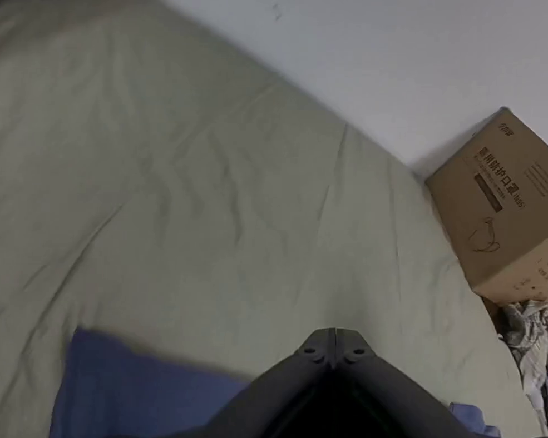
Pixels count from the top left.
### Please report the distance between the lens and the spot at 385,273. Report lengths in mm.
about 587 mm

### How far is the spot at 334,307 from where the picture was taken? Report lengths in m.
about 0.449 m

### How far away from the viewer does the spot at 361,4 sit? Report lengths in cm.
about 81.7 cm

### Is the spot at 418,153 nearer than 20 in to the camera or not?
no

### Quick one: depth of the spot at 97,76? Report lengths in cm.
about 44.6 cm

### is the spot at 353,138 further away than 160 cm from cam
no

